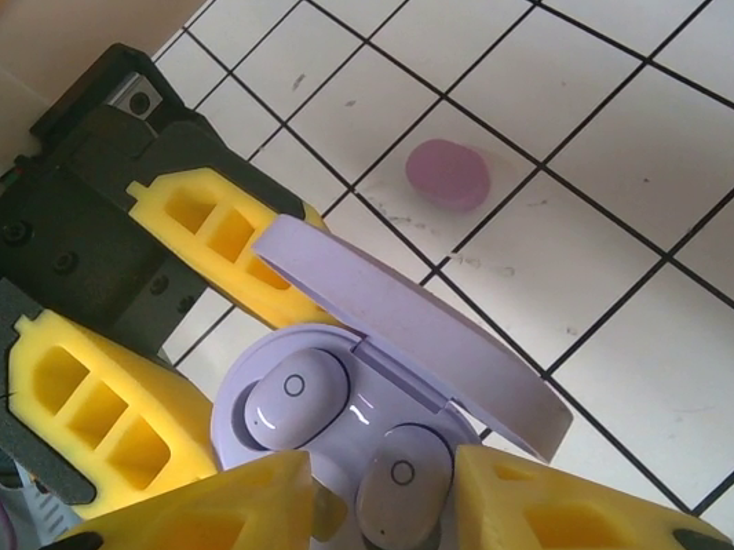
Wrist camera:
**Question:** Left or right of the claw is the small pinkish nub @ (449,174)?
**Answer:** right

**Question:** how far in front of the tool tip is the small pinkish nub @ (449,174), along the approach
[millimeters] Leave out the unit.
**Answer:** 290

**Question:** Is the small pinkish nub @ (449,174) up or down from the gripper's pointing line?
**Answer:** down

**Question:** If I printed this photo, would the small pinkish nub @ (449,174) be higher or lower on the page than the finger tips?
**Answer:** higher

